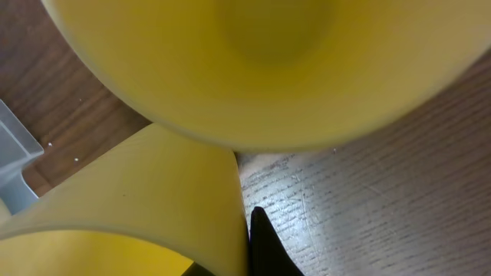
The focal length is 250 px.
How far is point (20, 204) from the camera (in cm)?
15.1
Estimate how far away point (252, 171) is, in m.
0.134
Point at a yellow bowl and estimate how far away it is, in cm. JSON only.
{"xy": [271, 75], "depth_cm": 11.0}
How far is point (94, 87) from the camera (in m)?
0.132
